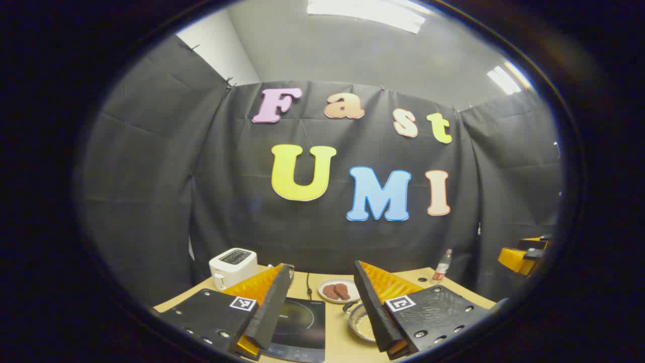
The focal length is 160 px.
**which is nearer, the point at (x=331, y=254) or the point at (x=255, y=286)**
The point at (x=255, y=286).

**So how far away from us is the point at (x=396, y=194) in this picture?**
84.8 cm.

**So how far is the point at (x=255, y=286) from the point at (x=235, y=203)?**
84.6 cm.

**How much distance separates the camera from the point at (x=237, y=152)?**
84.4 cm.

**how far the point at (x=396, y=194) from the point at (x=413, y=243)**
38.2 cm.

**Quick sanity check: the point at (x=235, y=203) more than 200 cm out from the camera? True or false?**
False.

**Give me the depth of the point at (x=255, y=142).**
85.2 cm.

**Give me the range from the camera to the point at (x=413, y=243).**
82.6 cm.

